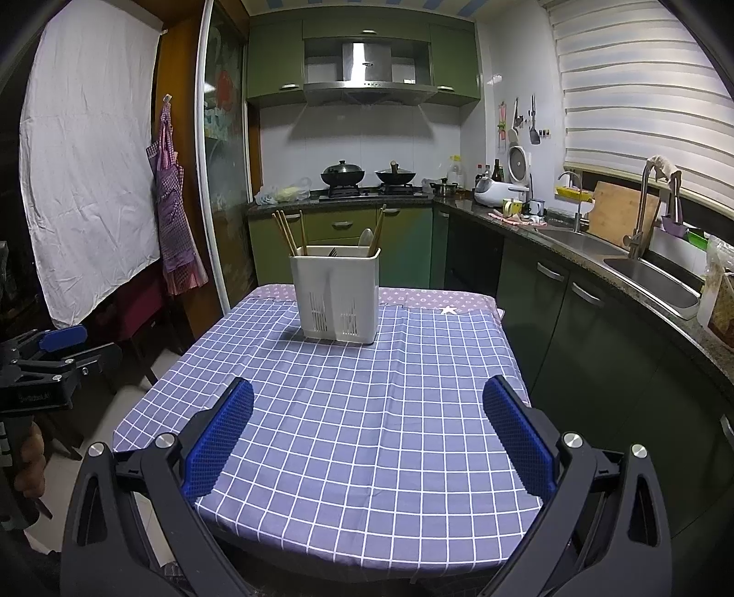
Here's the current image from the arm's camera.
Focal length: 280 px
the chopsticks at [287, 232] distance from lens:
43.2 cm
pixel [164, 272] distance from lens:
120.8 cm
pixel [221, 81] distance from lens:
112.0 cm
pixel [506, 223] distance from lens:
107.3 cm
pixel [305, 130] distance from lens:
194.9 cm
